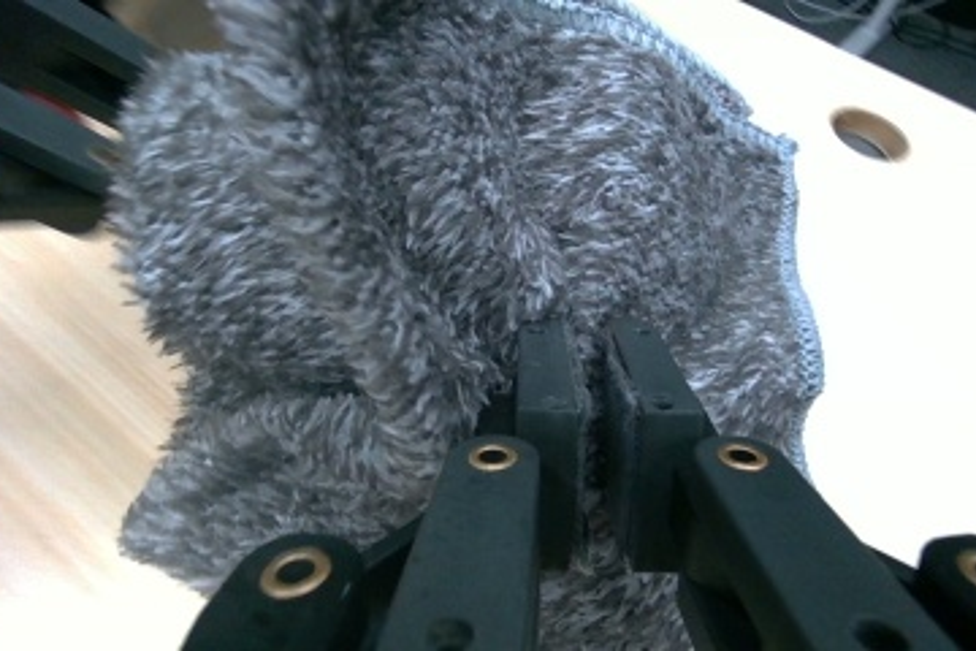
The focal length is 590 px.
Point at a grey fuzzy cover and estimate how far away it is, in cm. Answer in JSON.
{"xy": [421, 174], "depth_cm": 9.7}
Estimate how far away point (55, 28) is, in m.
0.13
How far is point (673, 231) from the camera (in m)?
0.13
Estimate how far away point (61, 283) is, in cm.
22.9
